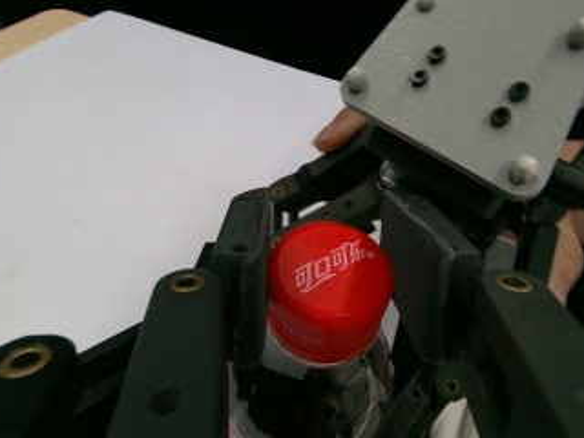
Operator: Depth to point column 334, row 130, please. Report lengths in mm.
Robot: 156 mm
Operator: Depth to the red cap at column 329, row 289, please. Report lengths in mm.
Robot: 90 mm
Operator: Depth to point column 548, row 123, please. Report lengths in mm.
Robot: 84 mm
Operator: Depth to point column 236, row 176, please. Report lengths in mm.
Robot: 385 mm
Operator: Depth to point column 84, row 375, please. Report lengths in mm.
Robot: 64 mm
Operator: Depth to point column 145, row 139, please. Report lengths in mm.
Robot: 400 mm
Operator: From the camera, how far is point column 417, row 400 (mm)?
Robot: 132 mm
